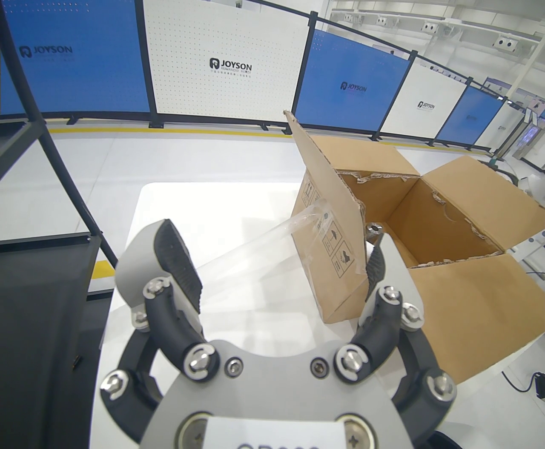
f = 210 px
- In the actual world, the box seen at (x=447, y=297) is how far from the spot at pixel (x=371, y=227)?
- About 0.298 meters.
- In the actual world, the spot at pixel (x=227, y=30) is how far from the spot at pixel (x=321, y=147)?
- About 2.011 meters.
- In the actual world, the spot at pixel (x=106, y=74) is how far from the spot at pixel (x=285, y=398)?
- About 2.555 meters.
